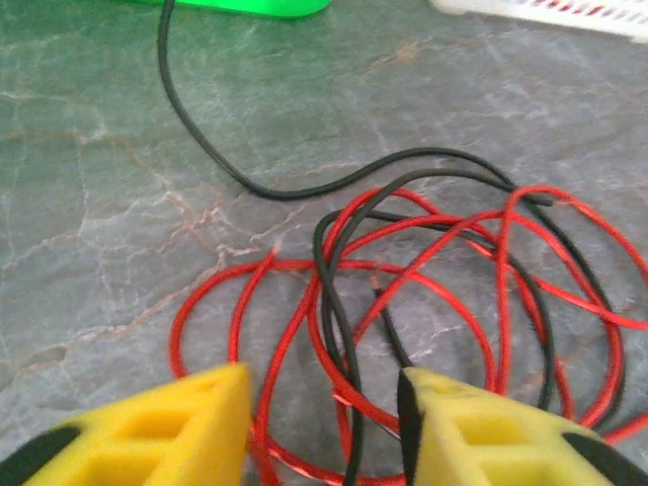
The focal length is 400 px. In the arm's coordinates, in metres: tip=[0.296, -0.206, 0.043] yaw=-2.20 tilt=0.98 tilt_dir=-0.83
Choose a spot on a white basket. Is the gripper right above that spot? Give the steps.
White basket: pixel (624, 17)
Going straight down, the gripper lands at: (295, 407)
Error right in the picture ≈ 0.198 m
Error up in the picture ≈ 0.229 m
Picture right, in the arm's axes = (cos(yaw), sin(yaw)) = (cos(-2.20), sin(-2.20)) = (-0.589, -0.808)
Picture up, in the arm's axes = (-sin(yaw), cos(yaw)) = (0.808, -0.589)
Move = error right * picture right + error up * picture up = 0.198 * (-0.589, -0.808) + 0.229 * (0.808, -0.589) = (0.068, -0.295) m
New position = tip + move = (0.296, -0.206) + (0.068, -0.295) = (0.364, -0.501) m
Length of the move = sqrt(0.068^2 + (-0.295)^2) = 0.303 m
Lined up (within 0.02 m)? 0.303 >= 0.02, so no
